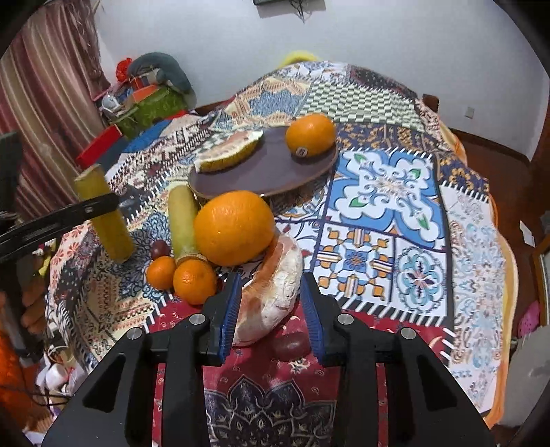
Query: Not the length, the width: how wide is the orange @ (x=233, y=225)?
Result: 0.064 m.
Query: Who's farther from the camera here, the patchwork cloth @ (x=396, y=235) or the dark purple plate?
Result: The dark purple plate.
